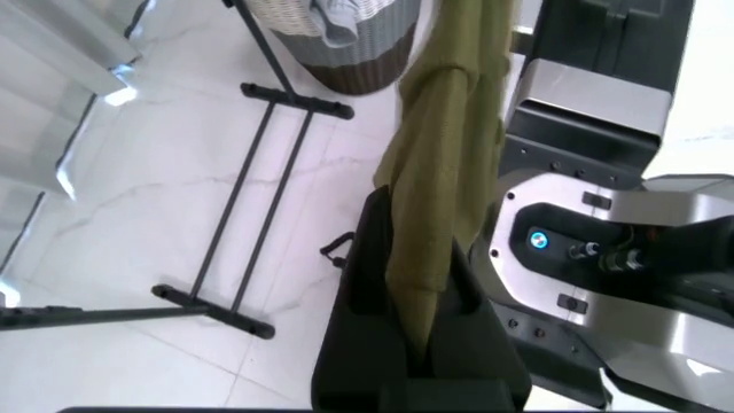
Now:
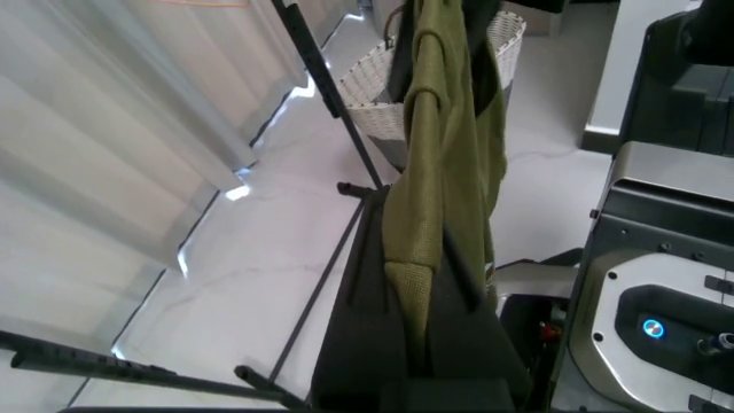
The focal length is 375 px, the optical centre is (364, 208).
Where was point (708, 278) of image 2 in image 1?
[585, 193]
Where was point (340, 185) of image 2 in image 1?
[243, 86]
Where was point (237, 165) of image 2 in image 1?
[114, 62]
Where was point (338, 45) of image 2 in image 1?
out of view
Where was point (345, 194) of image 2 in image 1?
[251, 96]
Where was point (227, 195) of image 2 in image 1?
[107, 100]
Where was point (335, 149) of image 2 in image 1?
[232, 43]
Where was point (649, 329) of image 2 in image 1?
[535, 241]
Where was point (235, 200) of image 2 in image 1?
[119, 105]
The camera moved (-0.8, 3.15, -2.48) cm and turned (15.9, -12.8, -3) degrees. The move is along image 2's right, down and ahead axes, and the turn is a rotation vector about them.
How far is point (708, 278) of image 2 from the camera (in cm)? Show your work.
In image 1: (585, 193)
Lens distortion: small
Corrected for the turn = (585, 193) rotated by (-15.9, 12.8, 3) degrees = (727, 324)
Disparity in y = 324 - 278 = 46 px
Pixels from centre = 324 - 208 = 116 px
Depth = (focal length * move down - pixels from centre * move ahead) / disparity = (375 * 3.15 - 116 * (-2.48)) / 46 = (1181.25 - (-287.68)) / 46 = 1468.93 / 46 = 31.9 cm
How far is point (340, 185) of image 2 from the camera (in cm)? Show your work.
In image 1: (243, 86)
Lens distortion: small
Corrected for the turn = (243, 86) rotated by (-15.9, 12.8, 3) degrees = (338, 194)
Disparity in y = 194 - 185 = 9 px, too small to triangulate
Depth ~ 141.3 cm
